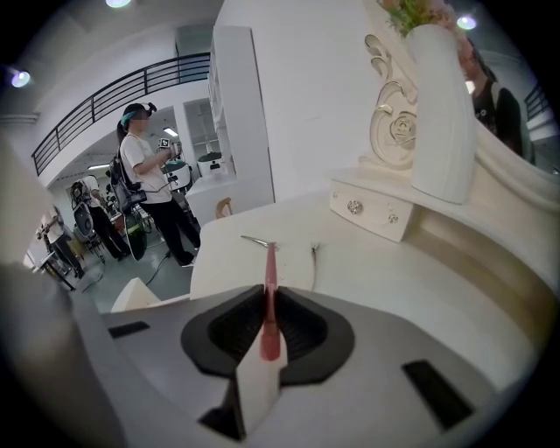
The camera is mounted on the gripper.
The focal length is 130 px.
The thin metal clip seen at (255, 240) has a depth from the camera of 9.3in.
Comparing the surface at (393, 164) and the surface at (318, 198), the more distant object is the surface at (318, 198).
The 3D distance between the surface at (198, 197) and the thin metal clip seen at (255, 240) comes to 28.6in.
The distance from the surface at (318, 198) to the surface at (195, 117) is 151.9in.
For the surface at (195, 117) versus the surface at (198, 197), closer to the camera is the surface at (198, 197).
